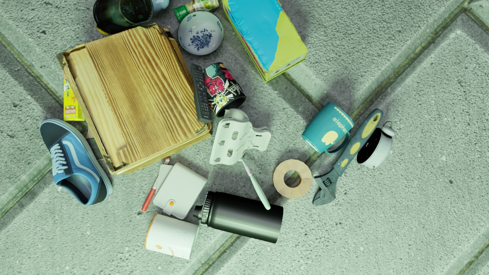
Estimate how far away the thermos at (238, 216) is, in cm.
81.5
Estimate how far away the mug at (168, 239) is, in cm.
81.6
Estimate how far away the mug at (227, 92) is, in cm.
82.9
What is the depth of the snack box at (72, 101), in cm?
86.6
